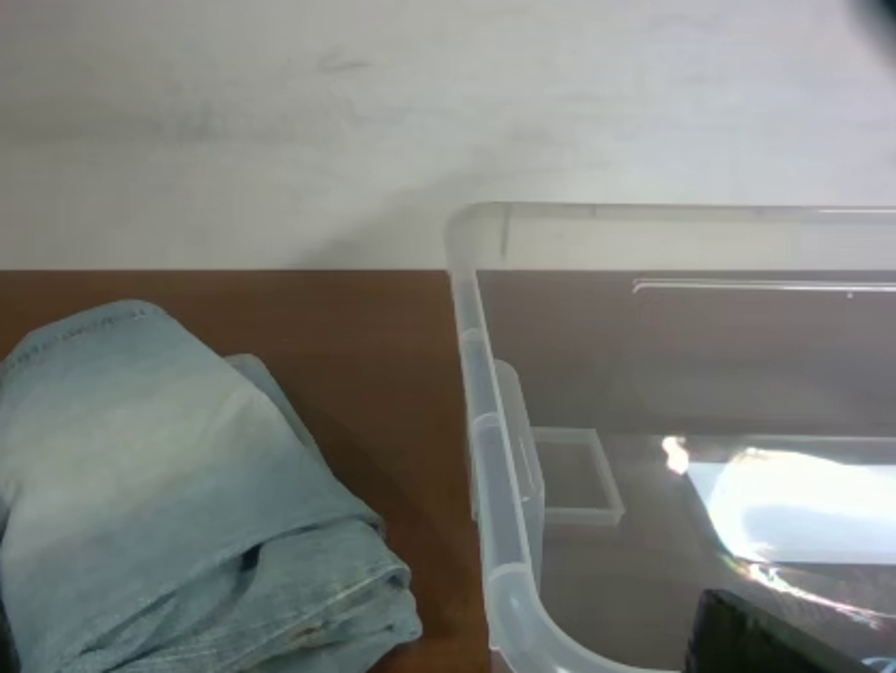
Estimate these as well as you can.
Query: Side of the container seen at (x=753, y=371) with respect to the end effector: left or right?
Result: right
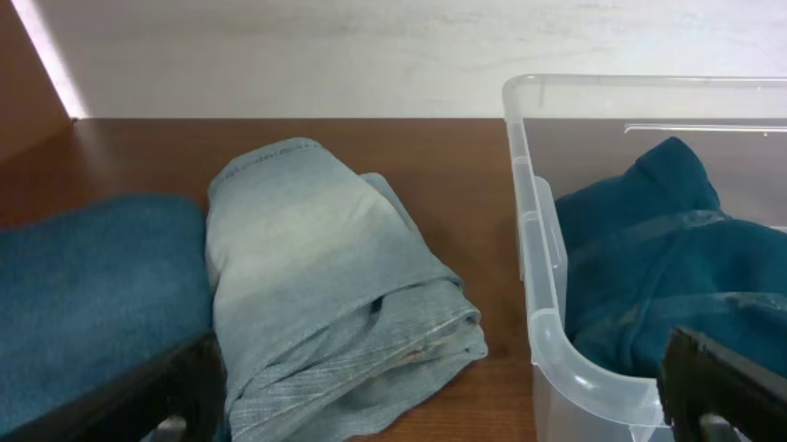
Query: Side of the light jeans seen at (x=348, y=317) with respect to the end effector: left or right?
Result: left
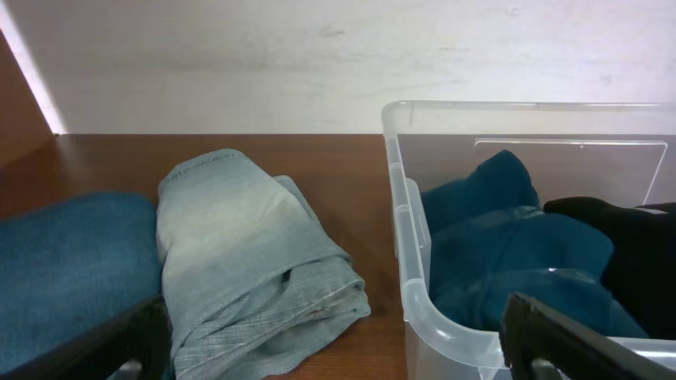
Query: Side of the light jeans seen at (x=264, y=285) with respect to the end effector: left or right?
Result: left
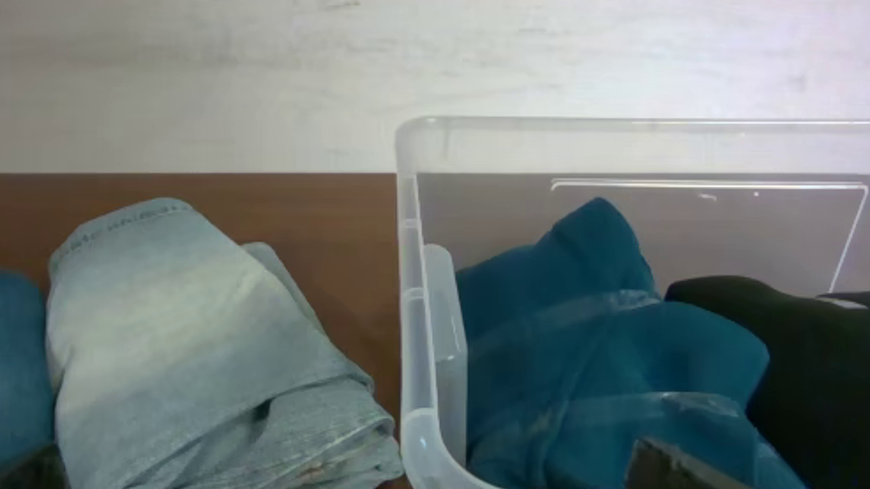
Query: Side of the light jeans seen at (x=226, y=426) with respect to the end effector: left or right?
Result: left
